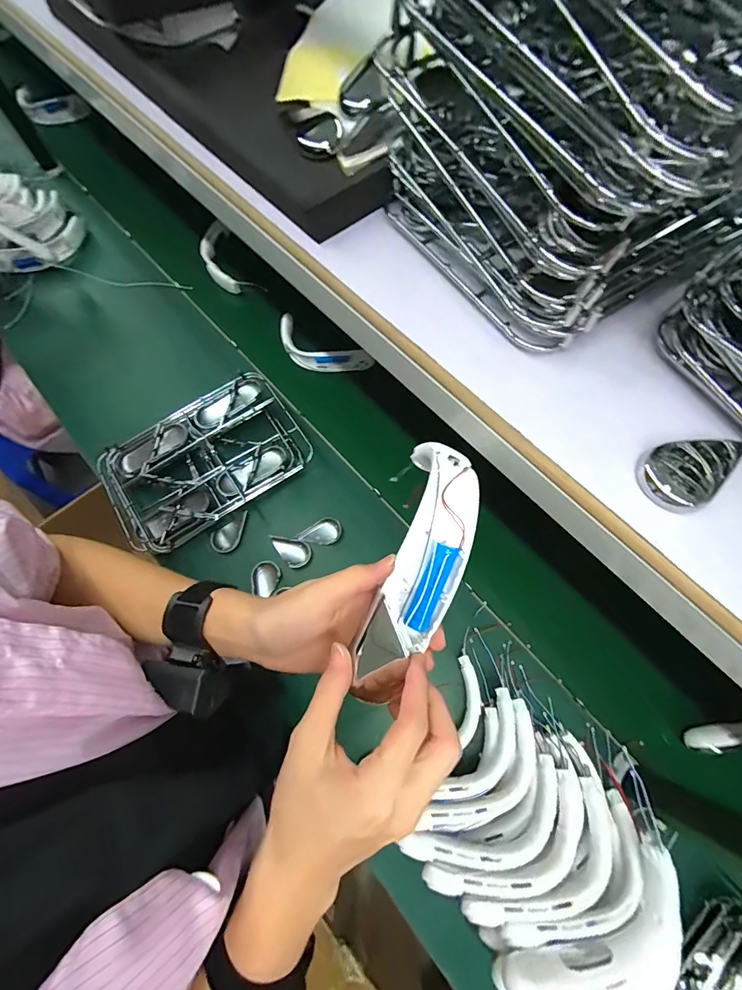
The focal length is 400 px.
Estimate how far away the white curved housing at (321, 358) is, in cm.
85.8
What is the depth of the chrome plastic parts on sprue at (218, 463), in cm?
74.3
